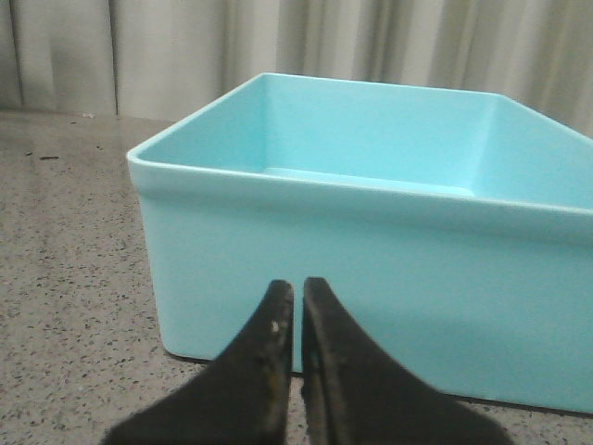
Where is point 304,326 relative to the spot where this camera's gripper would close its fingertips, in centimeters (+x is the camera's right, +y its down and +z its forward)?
(0.2, -0.6, -1.6)

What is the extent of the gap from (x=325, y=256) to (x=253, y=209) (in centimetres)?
3.6

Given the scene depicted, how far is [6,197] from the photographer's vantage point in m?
0.395

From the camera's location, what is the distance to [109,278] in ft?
0.963

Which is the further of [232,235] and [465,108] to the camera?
[465,108]

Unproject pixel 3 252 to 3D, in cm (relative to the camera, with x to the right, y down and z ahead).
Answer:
(-20.0, 3.3, 31.4)

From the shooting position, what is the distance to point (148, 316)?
261 millimetres

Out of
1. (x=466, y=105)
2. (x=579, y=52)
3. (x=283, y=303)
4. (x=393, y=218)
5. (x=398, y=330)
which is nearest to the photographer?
(x=283, y=303)

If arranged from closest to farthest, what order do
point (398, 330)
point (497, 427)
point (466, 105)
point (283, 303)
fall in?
point (497, 427) < point (283, 303) < point (398, 330) < point (466, 105)

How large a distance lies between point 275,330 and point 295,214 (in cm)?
10.0

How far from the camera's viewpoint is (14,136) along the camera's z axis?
1.810 feet

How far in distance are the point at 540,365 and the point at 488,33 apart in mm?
521

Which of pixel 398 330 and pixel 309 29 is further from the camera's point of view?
pixel 309 29

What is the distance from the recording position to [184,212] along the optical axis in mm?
187

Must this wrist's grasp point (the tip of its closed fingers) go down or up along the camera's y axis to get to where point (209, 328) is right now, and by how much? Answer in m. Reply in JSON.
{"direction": "down", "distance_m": 0.025}

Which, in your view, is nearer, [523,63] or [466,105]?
[466,105]

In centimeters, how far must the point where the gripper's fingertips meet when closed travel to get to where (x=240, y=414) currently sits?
6.1

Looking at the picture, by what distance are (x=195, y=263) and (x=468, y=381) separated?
133 mm

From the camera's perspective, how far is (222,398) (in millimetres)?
61

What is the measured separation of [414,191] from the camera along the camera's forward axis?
173 millimetres

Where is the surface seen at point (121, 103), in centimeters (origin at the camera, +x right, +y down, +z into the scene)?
(-26.0, -14.9, 68.2)

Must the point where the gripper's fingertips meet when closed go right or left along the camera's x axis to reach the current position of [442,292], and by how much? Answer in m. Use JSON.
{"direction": "right", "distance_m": 0.060}

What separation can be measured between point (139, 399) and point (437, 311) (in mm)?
137

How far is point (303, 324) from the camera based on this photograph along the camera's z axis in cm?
10.0

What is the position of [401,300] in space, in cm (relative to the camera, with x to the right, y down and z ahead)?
(4.4, 4.1, 19.3)

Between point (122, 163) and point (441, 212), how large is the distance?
0.409 meters

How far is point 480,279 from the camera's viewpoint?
0.604 ft
